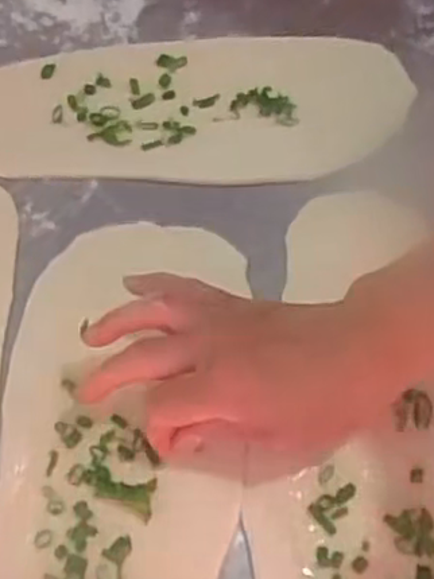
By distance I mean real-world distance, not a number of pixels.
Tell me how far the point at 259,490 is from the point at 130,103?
0.276 m

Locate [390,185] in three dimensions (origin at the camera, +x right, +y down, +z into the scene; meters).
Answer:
(0.108, -0.066, 0.549)

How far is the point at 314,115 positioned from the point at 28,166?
196 millimetres

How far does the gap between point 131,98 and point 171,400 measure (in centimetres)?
25.5

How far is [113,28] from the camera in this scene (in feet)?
2.071

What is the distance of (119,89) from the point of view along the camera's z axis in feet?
1.959

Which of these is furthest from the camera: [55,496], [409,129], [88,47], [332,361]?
[88,47]

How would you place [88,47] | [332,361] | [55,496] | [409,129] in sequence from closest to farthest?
[332,361] → [55,496] → [409,129] → [88,47]

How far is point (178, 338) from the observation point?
429 mm

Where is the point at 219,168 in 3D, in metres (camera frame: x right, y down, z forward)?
(0.001, -0.081, 0.569)

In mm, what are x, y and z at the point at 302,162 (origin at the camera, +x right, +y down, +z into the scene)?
(56, -84, 569)

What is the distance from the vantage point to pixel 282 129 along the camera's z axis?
22.80 inches

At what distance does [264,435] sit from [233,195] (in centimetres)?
19.5

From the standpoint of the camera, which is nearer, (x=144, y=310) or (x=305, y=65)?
(x=144, y=310)

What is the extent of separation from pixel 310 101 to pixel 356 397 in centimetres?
24.3

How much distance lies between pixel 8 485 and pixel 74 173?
0.210m

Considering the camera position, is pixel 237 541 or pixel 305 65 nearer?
pixel 237 541

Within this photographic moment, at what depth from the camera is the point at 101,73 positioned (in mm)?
604

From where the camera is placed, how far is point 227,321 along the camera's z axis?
0.423 metres

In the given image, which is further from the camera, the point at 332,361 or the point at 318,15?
the point at 318,15

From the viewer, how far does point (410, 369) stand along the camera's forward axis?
0.418 metres

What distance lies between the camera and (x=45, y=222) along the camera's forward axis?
54.9 cm

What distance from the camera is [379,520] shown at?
1.498ft
